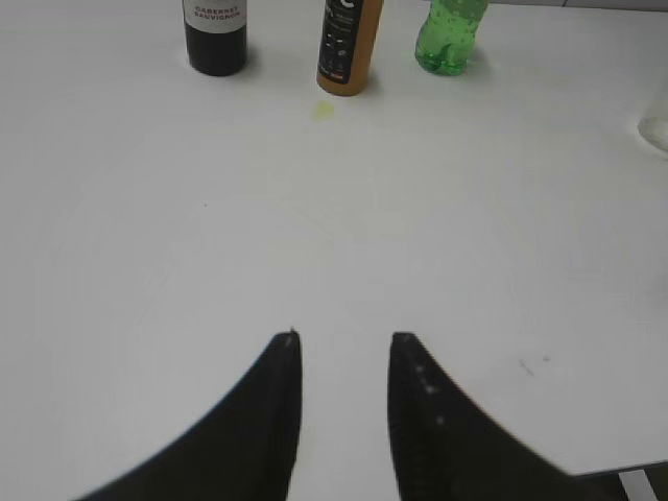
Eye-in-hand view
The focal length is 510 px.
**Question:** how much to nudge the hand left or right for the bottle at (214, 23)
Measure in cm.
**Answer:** 11.8 cm to the left, roughly.

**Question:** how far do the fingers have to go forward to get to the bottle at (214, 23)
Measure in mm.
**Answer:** 411 mm in the pointing direction.

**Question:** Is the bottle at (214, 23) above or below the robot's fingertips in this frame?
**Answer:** In the frame, the bottle at (214, 23) is above the robot's fingertips.

